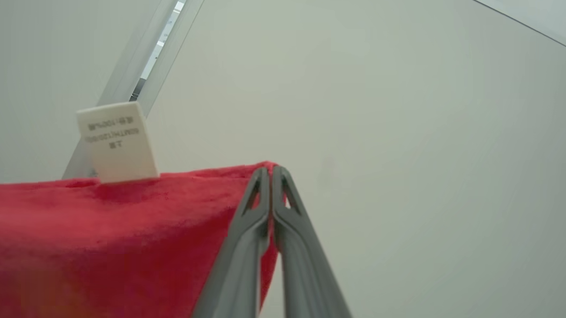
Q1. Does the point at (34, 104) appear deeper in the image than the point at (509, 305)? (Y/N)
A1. N

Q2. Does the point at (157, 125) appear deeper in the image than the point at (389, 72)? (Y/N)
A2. N

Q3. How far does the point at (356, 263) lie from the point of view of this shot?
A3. Estimated at 463 millimetres.

